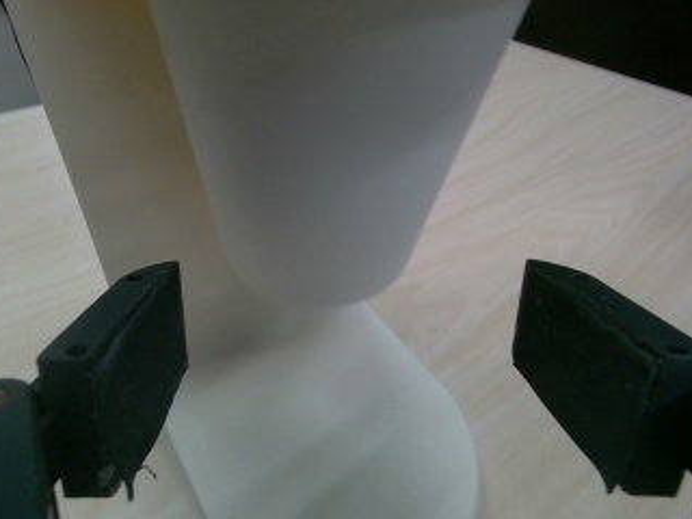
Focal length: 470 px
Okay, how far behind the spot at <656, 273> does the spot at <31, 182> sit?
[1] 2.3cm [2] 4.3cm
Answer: 2
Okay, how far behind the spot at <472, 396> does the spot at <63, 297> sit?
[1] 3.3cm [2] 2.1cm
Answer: 1
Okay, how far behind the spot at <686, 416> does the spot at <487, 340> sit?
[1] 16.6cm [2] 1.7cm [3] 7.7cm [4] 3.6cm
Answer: 1
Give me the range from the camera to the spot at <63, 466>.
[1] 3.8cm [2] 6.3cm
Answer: 2
